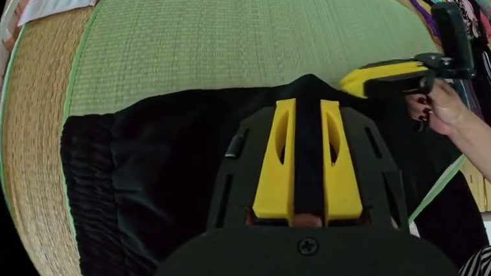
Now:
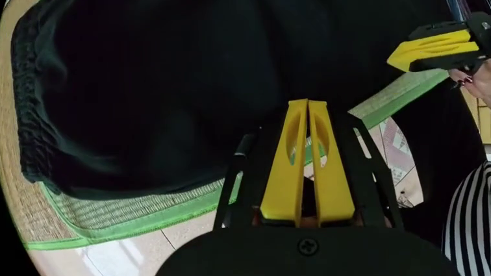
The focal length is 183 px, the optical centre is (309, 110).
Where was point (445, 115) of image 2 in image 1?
[454, 205]
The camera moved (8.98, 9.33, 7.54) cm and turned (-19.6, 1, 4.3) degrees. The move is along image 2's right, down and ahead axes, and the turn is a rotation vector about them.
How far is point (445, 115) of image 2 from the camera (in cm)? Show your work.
In image 1: (454, 205)
Lens distortion: too large to triangulate
Depth by eye ≈ 42.2 cm
